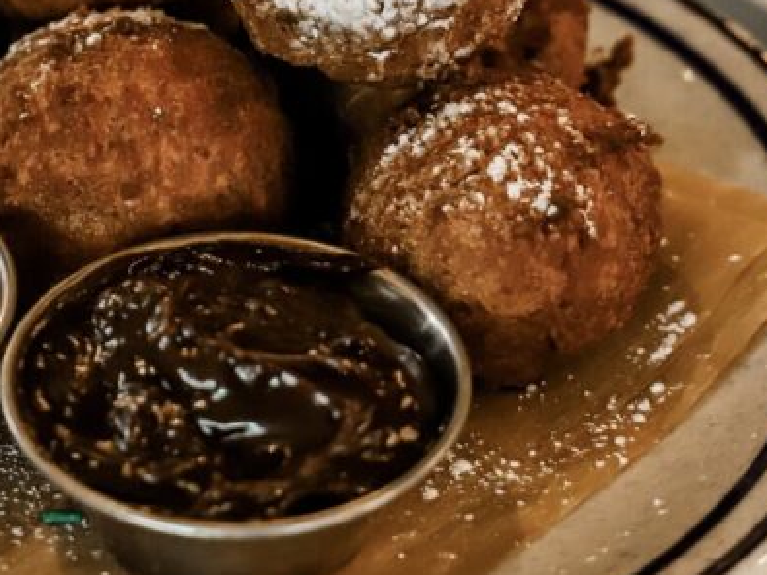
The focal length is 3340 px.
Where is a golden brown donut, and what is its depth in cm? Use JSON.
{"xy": [117, 136], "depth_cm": 47.2}
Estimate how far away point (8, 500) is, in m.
0.454
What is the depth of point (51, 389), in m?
0.444
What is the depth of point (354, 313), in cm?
45.3
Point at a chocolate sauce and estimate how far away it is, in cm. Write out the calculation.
Pixel: (226, 385)
Edges: (24, 370), (433, 399)
Span in pixels = √((433 - 24)² + (399 - 370)²) = 410 px
Real span ≈ 5.4 cm
Depth = focal length · real span / span in pixels = 3340 · 5.4 / 410 = 44.0 cm
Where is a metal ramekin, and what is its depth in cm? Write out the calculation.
Pixel: (251, 539)
Edges: (88, 511), (465, 364)
Span in pixels = √((465 - 88)² + (511 - 364)²) = 405 px
Real span ≈ 5.2 cm
Depth = focal length · real span / span in pixels = 3340 · 5.2 / 405 = 42.9 cm
